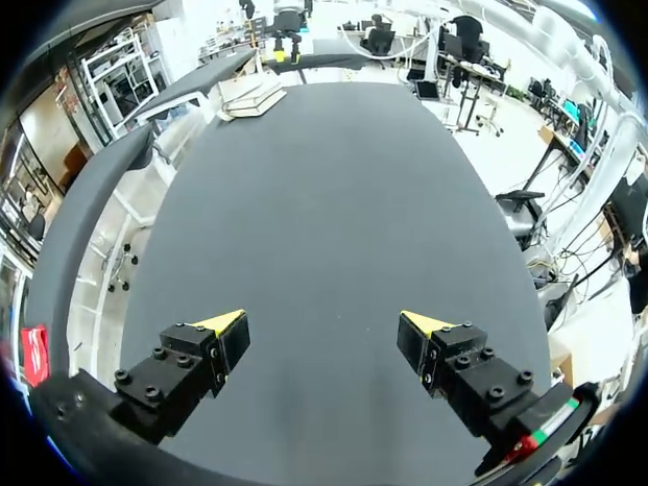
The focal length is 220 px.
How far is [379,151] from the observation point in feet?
1.382

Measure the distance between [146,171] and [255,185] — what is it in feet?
8.030

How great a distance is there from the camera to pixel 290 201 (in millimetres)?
358

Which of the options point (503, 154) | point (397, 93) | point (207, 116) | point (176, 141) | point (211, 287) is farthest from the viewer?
point (176, 141)

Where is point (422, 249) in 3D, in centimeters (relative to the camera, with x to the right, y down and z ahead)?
(14.2, 1.0, 29.9)

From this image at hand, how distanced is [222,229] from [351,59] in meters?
1.467

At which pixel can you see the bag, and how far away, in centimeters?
(252, 96), 51.0 centimeters

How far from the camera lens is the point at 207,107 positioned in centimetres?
106.9

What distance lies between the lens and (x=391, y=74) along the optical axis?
3038 millimetres

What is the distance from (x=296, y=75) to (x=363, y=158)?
1.395 metres

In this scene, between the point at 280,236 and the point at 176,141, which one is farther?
the point at 176,141

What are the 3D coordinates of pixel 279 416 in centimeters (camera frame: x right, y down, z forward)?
(-5.1, 20.2, 19.4)

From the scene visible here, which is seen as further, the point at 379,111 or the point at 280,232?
the point at 379,111

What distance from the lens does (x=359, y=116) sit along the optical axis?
509 mm

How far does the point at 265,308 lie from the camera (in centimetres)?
26.7

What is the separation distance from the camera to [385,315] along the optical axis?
0.255m

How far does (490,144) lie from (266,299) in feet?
8.608

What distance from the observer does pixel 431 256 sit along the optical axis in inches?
11.49
